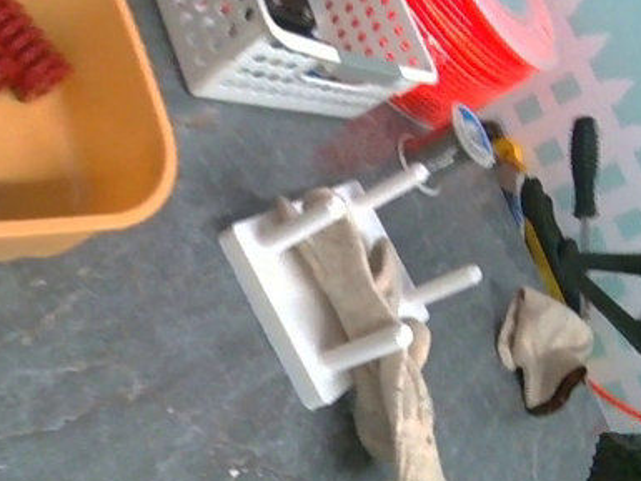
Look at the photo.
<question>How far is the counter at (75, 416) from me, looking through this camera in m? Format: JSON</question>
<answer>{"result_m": 0.280}</answer>
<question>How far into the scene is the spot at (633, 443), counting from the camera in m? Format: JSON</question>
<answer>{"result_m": 0.089}</answer>
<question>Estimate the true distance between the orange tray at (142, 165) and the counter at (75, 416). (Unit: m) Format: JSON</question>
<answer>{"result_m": 0.119}</answer>
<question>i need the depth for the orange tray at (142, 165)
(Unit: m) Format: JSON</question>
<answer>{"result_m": 0.305}</answer>
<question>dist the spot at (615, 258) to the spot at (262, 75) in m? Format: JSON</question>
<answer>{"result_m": 0.258}</answer>
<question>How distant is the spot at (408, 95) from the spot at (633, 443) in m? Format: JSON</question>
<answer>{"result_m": 0.600}</answer>
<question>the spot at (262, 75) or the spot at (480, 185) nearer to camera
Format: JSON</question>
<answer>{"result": "spot at (262, 75)"}</answer>
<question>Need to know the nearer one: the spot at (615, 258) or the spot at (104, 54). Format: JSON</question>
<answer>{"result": "spot at (104, 54)"}</answer>
